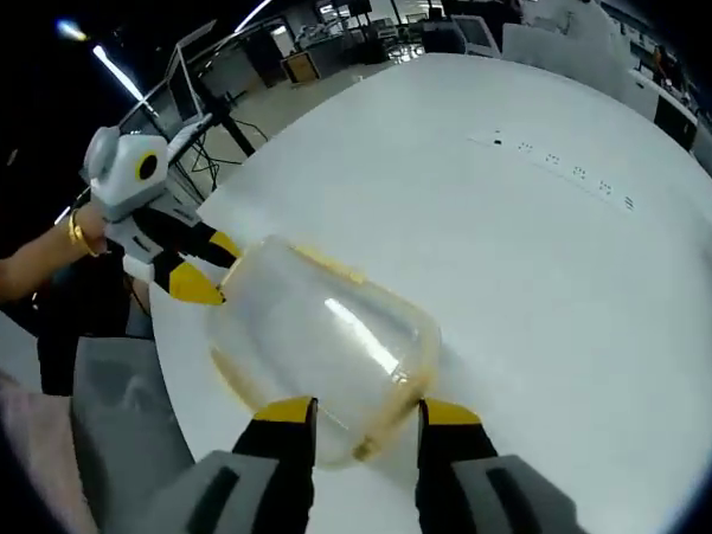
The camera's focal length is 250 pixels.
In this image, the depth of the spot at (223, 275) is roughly 32.8 cm.
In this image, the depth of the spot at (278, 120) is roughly 289.6 cm.
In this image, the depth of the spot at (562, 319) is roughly 15.4 cm.
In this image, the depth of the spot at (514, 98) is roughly 34.8 cm.
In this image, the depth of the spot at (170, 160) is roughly 46.0 cm.
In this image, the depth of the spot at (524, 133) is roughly 28.3 cm.
